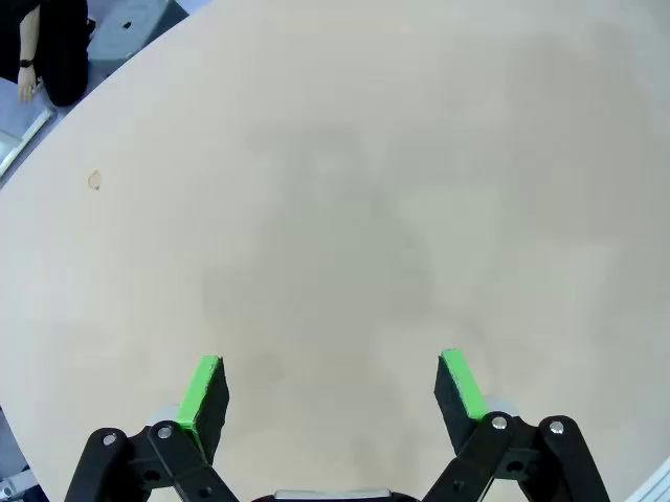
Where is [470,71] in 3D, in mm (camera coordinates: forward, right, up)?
(263, 108, 147)

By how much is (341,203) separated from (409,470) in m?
0.193

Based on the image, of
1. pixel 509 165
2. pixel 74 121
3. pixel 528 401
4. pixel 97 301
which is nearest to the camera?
pixel 528 401

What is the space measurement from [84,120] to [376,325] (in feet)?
1.080

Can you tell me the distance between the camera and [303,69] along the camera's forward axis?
0.278 meters

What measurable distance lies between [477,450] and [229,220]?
228 mm

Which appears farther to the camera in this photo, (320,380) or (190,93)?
(190,93)

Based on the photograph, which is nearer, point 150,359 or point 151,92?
point 150,359

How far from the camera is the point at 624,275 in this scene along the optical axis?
0.231 meters

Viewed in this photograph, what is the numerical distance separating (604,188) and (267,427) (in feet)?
1.017

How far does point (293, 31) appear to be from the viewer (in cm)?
28.4

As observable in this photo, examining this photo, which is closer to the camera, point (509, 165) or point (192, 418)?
point (192, 418)

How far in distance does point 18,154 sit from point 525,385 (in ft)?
6.627

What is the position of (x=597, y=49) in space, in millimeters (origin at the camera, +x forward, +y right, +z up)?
(255, 246, 194)

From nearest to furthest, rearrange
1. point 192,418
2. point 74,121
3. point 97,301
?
point 192,418, point 97,301, point 74,121

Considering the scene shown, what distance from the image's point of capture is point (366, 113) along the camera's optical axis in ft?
0.876

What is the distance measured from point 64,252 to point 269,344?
0.210m

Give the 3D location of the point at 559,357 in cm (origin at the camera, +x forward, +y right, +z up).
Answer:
(23.1, 16.0, -7.1)

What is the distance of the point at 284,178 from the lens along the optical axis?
267 mm

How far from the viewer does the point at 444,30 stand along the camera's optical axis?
0.270m

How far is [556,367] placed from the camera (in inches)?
9.05

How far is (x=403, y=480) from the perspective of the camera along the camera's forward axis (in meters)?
0.232

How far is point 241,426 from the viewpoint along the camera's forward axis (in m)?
0.248
